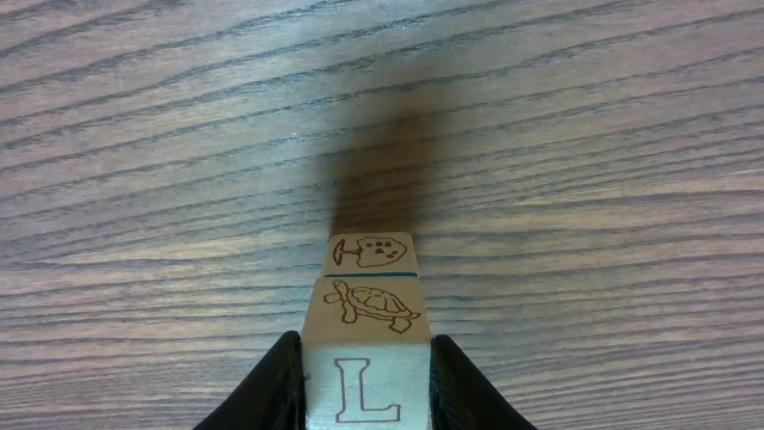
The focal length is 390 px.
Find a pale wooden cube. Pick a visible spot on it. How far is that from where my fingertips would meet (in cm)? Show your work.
Where the fingertips would meet: at (377, 355), depth ≈ 9.5 cm
Pale wooden cube: at (373, 255), depth ≈ 12.8 cm
Forward = object depth - fingertip depth = 12.8 - 9.5 = 3.3 cm
Right of the fingertips ≈ -0.2 cm
Down from the fingertips ≈ -2.1 cm
Distance = √(forward² + right² + down²) = √(3.3² + (-0.2)² + (-2.1)²) = 3.9 cm
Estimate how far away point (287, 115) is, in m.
0.128
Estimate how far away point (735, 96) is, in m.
0.127
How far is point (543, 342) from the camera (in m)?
0.161
